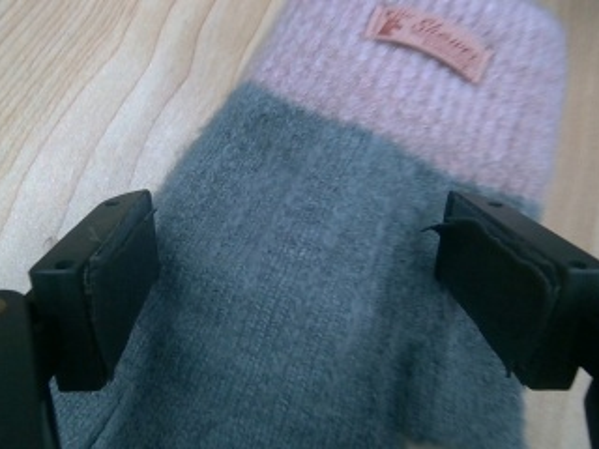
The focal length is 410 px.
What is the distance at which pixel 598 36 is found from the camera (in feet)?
0.565

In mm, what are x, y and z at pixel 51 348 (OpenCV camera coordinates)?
(-41, 21, 64)

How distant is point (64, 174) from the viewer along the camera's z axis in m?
0.120

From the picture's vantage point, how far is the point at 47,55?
134 mm

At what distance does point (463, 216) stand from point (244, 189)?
5.1cm

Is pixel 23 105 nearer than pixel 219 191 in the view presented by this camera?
No

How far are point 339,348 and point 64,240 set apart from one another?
0.063 m

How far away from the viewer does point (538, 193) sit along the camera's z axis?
10.6cm

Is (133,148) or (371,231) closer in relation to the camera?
(371,231)

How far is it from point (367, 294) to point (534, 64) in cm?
7.4

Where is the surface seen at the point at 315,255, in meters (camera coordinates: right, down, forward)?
(0.004, 0.007, 0.099)

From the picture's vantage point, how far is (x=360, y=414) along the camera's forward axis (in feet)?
0.311

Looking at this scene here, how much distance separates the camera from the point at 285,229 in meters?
0.100

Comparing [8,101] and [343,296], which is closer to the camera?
[343,296]

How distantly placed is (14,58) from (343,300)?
0.447ft

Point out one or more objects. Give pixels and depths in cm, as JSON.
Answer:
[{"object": "glove", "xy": [313, 281], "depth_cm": 9.8}]

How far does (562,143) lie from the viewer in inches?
5.93

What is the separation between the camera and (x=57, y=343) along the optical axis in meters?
0.064
